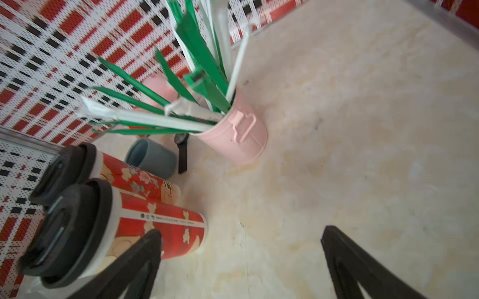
If paper is unrolled rightward across the image from beyond both, which of the pink cup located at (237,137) or the green straw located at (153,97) vanishes under it second? the pink cup
To stack the pink cup on top of the green straw, which way across the picture must the pink cup be moved, right or left? left
